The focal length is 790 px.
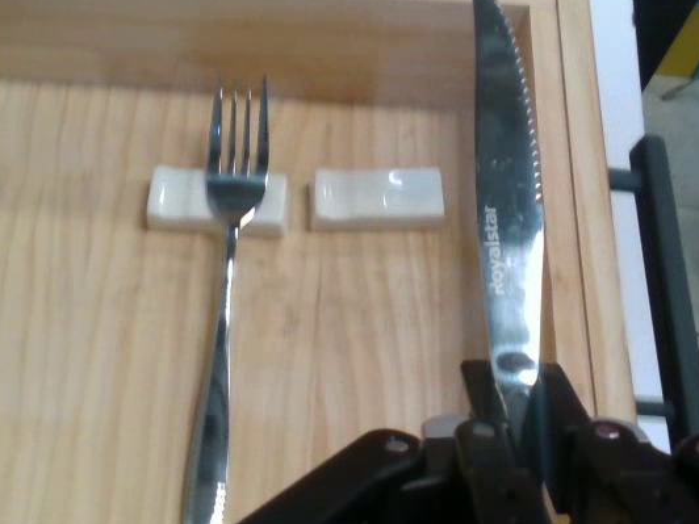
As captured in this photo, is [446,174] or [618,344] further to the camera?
[446,174]

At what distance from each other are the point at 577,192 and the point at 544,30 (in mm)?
93

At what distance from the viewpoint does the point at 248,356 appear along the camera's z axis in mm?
409

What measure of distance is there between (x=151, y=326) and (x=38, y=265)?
0.069m

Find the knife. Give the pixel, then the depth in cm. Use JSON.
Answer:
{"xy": [506, 225], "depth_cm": 17.8}

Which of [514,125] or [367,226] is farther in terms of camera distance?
[367,226]

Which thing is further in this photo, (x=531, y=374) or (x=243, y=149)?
(x=243, y=149)

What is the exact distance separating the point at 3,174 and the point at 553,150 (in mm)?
294

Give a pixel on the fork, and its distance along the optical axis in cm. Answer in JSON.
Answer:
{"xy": [224, 331], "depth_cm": 40.8}

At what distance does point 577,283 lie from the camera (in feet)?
1.131

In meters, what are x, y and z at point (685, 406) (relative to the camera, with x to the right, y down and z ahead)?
(0.161, 0.069, 0.378)

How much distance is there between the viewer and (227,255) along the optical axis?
42.3cm

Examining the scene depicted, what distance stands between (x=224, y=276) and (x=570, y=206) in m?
0.180

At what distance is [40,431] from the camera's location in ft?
1.273

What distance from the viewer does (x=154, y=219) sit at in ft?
1.394

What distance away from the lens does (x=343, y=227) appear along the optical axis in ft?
1.430

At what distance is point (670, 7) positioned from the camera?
107.6 centimetres

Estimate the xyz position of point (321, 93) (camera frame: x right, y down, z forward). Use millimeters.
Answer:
(-17, -99, 471)

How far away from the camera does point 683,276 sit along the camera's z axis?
0.411m
